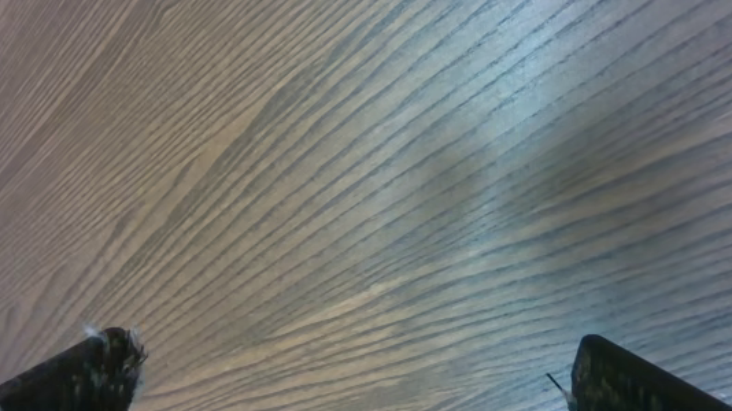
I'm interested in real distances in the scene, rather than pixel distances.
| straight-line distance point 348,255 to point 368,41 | 114 mm |
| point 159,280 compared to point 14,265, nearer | point 159,280 |
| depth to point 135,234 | 310 mm |
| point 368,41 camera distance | 219 mm |
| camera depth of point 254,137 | 256 mm |
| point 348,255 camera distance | 249 mm |
